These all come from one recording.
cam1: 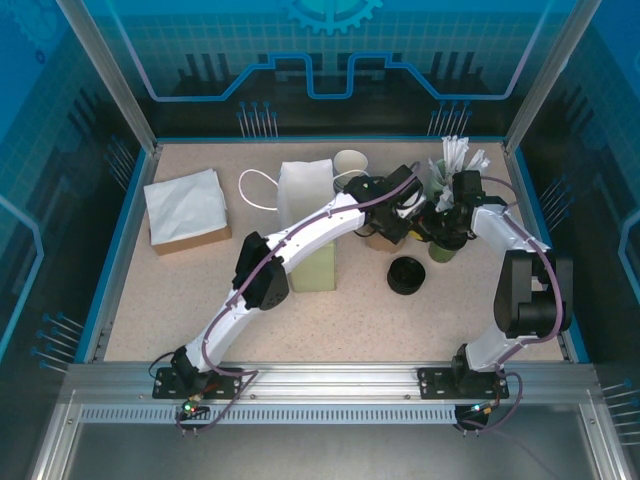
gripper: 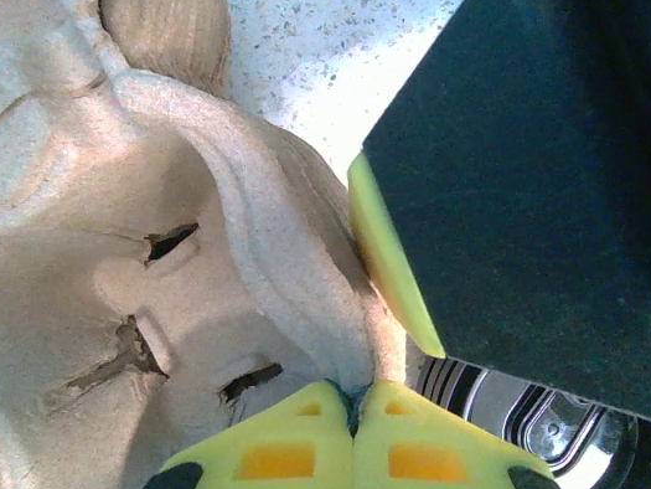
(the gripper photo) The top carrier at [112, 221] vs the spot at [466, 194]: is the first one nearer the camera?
No.
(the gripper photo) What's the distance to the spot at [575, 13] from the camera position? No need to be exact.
~5 centimeters.
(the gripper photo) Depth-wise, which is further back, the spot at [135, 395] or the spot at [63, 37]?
The spot at [135, 395].
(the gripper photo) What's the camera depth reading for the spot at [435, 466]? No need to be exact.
~7 centimeters.
